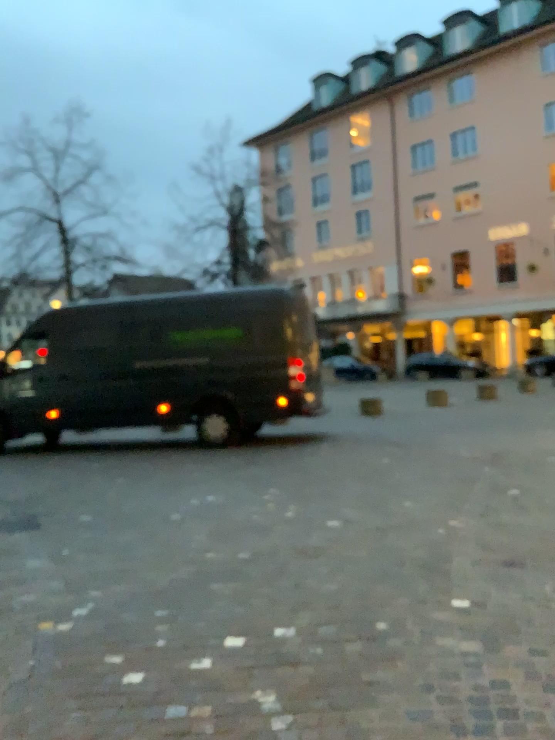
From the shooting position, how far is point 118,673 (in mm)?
2836

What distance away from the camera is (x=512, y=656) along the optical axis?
2.77 m

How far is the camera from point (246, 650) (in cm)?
300

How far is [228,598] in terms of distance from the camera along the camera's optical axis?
369 cm

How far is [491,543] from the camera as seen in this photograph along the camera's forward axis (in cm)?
436

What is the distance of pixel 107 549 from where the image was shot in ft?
15.9

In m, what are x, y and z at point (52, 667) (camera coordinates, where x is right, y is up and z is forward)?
(-1.06, -1.45, 2.95)

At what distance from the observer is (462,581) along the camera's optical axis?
3.70 meters

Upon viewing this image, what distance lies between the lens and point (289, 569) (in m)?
4.12

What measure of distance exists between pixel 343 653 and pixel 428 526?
2.17 metres

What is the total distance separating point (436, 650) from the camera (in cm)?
286

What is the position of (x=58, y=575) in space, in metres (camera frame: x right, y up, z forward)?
(-1.53, -1.49, 4.36)

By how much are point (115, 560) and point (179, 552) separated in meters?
0.46

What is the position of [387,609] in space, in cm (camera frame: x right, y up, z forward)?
(60, -133, 335)
